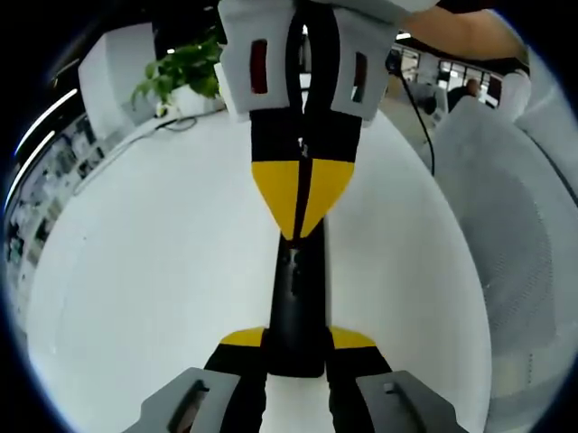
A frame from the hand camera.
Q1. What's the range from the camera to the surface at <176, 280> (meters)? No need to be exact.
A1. 0.15

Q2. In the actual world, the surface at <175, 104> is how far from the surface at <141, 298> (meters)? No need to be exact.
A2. 0.68

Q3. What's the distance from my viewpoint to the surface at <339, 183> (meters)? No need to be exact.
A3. 0.09

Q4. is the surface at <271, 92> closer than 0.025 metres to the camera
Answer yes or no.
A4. No.

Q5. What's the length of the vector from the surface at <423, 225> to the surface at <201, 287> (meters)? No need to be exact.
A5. 0.23

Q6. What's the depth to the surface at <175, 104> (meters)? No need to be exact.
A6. 0.46

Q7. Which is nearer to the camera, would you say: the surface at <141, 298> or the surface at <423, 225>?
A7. surface at <141, 298>

